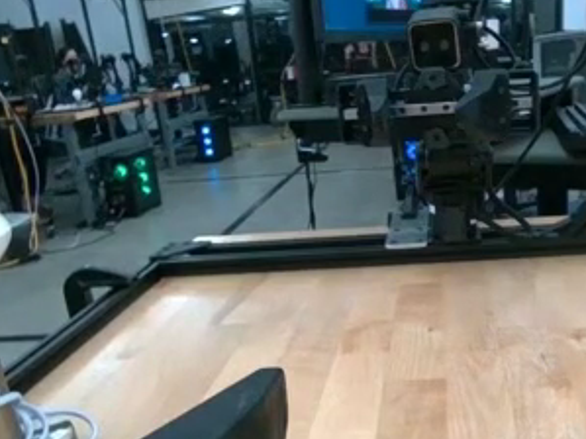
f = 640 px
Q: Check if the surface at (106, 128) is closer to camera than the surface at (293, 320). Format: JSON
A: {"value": false}
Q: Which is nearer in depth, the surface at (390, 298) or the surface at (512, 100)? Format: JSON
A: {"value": "surface at (512, 100)"}
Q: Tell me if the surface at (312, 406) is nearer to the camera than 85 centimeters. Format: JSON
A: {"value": true}
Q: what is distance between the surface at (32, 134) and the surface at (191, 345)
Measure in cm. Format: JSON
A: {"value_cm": 464.3}
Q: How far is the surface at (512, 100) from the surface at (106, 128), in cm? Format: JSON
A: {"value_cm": 525.6}
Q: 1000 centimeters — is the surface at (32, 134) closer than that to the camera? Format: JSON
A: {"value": true}
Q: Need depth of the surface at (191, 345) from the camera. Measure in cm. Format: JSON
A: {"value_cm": 60.5}
